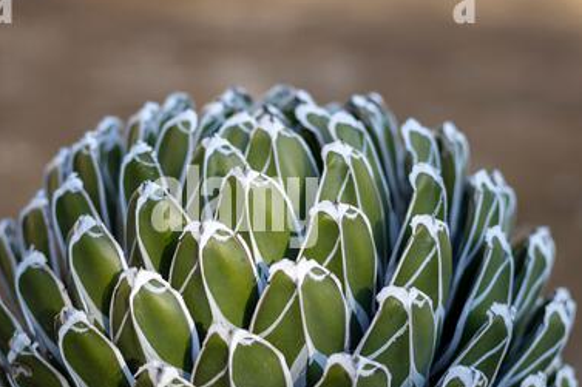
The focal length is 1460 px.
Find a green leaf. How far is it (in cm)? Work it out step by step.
Position in the image: (303, 316)
Edges: (294, 262), (312, 380)
Size in the image = √((312 - 294)² + (380 - 262)²) = 119 px
Physical size ≈ 4.6 cm
Distance = focal length × physical size / size in the image = 1460 × 4.6 / 119 = 56.4 cm
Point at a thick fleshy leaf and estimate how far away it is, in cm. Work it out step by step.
Position in the image: (480, 293)
Edges: (442, 367), (507, 239)
Size in the image = √((507 - 442)² + (367 - 239)²) = 144 px
Physical size ≈ 6.1 cm
Distance = focal length × physical size / size in the image = 1460 × 6.1 / 144 = 61.8 cm
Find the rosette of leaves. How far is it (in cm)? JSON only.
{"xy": [272, 286], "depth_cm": 56.5}
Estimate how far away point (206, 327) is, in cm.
57.8
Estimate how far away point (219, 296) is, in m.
0.57
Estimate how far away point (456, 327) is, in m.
0.62
